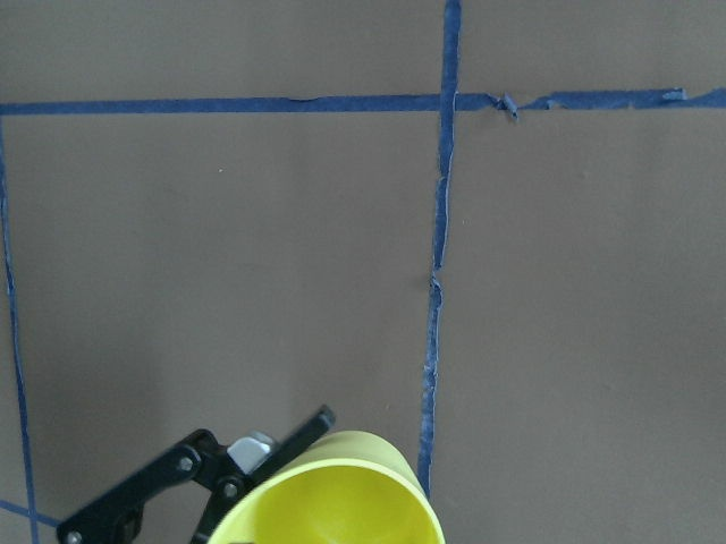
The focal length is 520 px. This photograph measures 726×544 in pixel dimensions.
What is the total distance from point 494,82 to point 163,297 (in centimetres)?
29.4

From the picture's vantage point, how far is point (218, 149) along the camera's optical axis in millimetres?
382

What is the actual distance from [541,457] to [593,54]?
0.243 metres

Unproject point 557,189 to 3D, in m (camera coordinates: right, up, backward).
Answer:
(0.112, 0.047, -0.305)

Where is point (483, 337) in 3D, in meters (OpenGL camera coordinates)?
(0.076, -0.043, -0.335)

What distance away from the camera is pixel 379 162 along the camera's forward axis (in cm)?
34.0

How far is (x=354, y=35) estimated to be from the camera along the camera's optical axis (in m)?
0.333

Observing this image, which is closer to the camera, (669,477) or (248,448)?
(248,448)

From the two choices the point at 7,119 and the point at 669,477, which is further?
the point at 7,119

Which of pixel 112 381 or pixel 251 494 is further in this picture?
pixel 112 381

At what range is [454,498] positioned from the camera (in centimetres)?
36.1

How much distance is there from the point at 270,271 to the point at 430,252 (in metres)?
0.120

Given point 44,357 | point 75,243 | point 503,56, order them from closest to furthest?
1. point 503,56
2. point 75,243
3. point 44,357

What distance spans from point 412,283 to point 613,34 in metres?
0.182

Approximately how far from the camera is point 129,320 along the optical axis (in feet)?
1.438

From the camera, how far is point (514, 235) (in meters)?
0.318

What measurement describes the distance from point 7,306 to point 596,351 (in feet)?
1.651

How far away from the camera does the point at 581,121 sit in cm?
29.5

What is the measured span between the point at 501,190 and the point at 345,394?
0.179 m

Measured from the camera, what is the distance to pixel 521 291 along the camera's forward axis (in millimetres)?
322

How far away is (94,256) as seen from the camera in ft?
1.445

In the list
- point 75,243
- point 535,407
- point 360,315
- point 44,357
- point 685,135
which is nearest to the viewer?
point 685,135

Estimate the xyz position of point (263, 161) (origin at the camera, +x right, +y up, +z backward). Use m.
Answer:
(-0.071, 0.077, -0.370)
